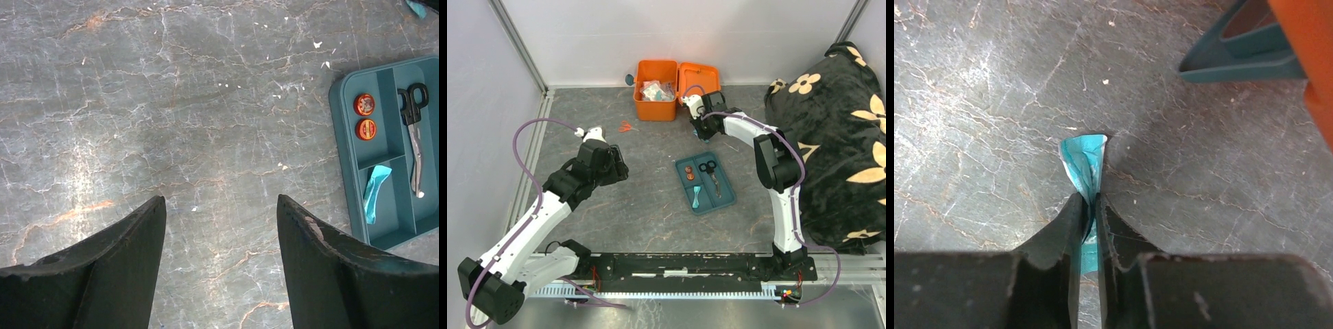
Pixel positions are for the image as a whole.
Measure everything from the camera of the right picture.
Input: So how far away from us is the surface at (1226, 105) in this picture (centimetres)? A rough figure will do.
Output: 15
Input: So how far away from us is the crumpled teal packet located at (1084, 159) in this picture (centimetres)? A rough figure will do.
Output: 15
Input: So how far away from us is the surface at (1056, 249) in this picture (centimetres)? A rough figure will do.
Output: 8
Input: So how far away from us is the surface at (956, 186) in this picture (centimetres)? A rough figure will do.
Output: 14
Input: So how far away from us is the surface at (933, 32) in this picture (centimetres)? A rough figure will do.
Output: 13
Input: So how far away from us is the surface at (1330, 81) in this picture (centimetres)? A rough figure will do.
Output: 5
